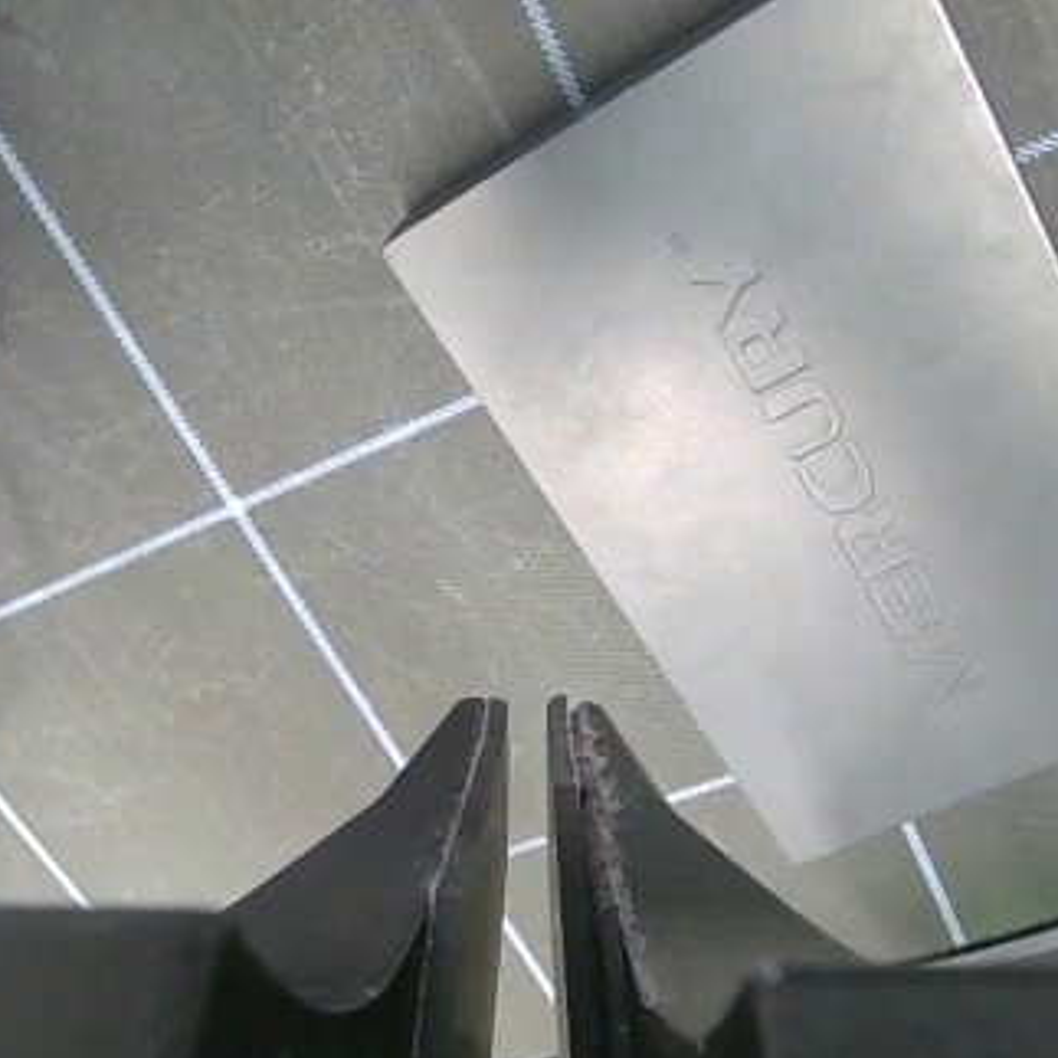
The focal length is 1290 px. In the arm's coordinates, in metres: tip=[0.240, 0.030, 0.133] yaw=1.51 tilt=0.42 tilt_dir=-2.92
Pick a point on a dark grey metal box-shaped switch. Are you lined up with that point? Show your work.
Dark grey metal box-shaped switch: pixel (761, 319)
Where the gripper would land: (596, 431)
Gap right in the picture ≈ 0.029 m
Gap up in the picture ≈ 0.023 m
Picture right, in the arm's axes = (cos(yaw), sin(yaw)) = (cos(1.51), sin(1.51)) = (0.061, 0.998)
Picture up, in the arm's axes = (-sin(yaw), cos(yaw)) = (-0.998, 0.061)
Move = gap right × picture right + gap up × picture up = 0.029 × (0.061, 0.998) + 0.023 × (-0.998, 0.061) = (-0.021, 0.030) m
New position = tip + move = (0.240, 0.030) + (-0.021, 0.030) = (0.219, 0.060) m
Length of the move = √((-0.021)² + 0.030²) = 0.037 m
Lined up (within 0.02 m)? 0.037 ≥ 0.02, so no
